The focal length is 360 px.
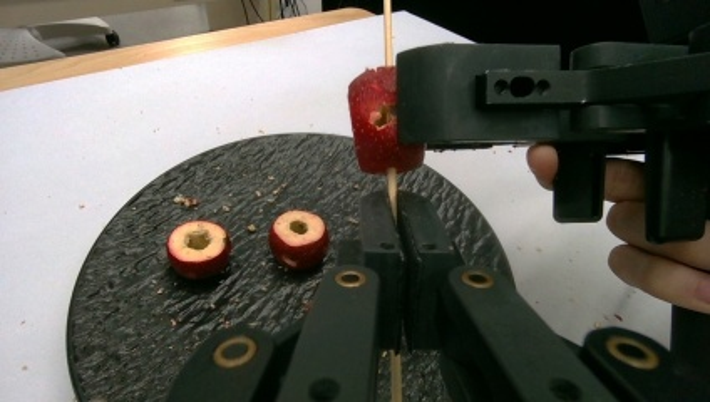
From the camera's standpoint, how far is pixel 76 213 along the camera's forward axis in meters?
0.215

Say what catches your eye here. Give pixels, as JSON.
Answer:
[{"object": "skewer", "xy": [387, 30]}]

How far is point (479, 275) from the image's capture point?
0.234 ft

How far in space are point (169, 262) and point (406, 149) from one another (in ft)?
0.448

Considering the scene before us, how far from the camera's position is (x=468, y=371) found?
0.067 metres

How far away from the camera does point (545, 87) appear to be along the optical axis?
0.094 metres

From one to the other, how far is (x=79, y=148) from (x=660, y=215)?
32.5cm

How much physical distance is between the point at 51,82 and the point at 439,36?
0.434 m

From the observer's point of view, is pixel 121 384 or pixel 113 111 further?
pixel 113 111

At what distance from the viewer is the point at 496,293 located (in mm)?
66

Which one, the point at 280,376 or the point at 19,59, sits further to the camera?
the point at 19,59

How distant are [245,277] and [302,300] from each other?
32 mm

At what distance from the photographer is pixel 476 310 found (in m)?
0.062

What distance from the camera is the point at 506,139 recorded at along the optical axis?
9.8 cm

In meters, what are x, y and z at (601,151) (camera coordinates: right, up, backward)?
(0.086, 0.017, -0.126)

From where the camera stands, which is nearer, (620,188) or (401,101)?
(401,101)

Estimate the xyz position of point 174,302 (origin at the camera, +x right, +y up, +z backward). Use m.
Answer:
(-0.084, -0.047, -0.168)

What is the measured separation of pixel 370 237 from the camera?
83mm
